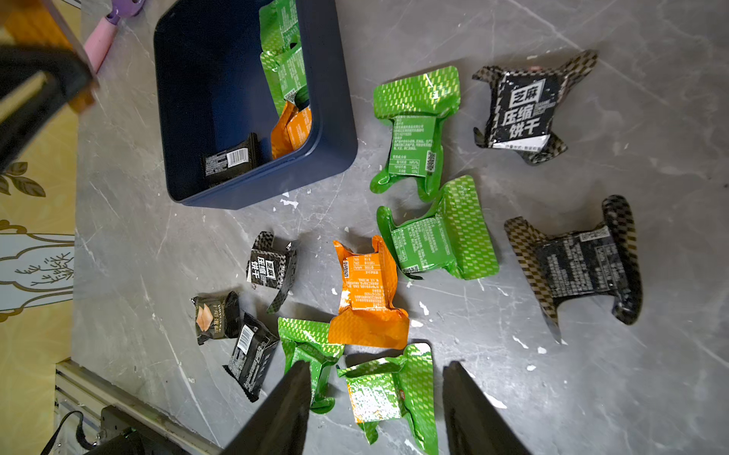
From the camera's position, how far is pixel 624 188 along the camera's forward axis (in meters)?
0.156

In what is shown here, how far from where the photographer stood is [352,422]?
22.9 cm

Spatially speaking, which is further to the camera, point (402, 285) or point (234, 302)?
point (234, 302)

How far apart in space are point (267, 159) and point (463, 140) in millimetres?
197

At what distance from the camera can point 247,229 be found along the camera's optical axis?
0.944 ft

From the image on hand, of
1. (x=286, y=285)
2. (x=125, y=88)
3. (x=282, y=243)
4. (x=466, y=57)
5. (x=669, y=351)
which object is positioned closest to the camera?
(x=669, y=351)

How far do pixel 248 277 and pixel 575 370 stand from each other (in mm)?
270

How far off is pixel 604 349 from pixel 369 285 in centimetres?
15.6

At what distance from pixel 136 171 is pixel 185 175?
8.25 inches

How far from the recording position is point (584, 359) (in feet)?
0.533

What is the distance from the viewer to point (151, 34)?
379 mm

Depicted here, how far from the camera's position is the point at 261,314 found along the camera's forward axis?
277 millimetres

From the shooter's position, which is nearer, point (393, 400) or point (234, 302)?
point (393, 400)

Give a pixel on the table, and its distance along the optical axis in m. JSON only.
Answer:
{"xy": [592, 394], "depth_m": 0.160}

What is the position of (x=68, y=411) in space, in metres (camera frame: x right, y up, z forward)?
(-0.549, -0.309, 0.464)

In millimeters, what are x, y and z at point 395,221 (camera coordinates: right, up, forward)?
(21, 6, 216)

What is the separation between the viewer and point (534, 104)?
0.151m

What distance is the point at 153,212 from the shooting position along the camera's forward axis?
14.49 inches
